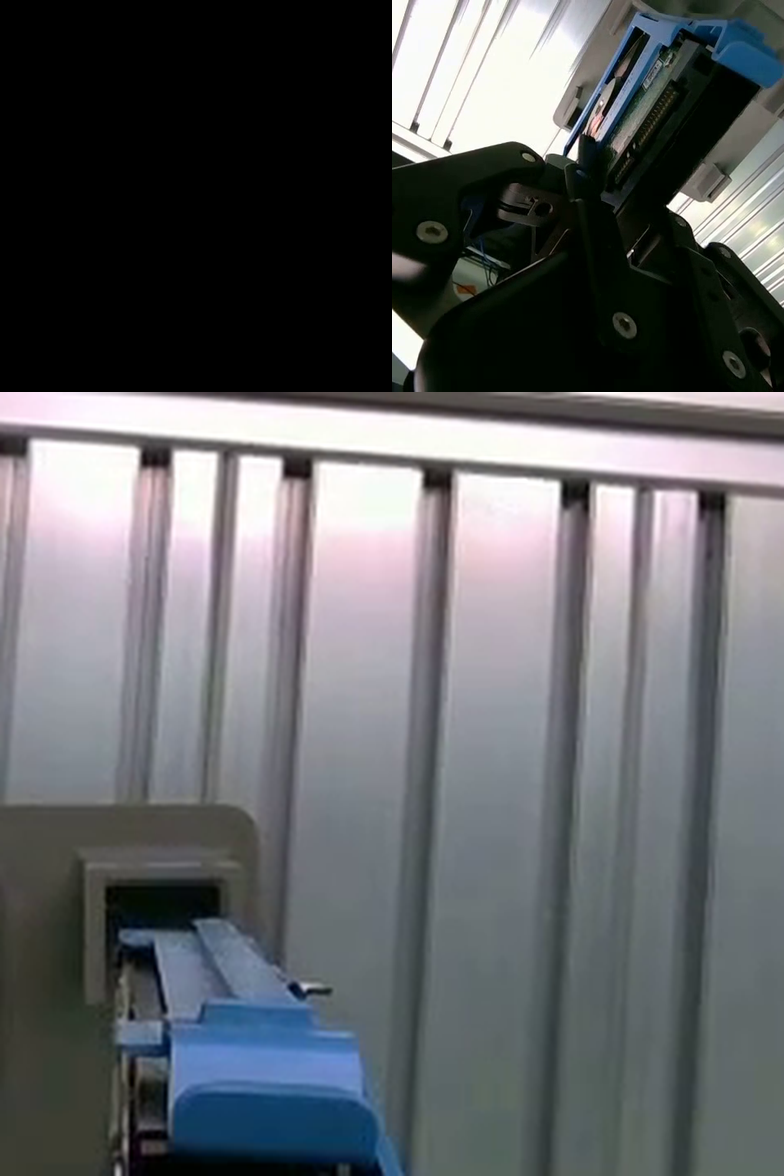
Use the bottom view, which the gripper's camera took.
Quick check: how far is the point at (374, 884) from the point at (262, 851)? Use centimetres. 3.3 cm.
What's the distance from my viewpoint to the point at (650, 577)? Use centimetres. 38.5 cm.
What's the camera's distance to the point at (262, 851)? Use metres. 0.359 m.
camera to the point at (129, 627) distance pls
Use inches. 13.8 in.
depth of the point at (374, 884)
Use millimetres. 367 mm.
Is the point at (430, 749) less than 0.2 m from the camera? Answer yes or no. No.
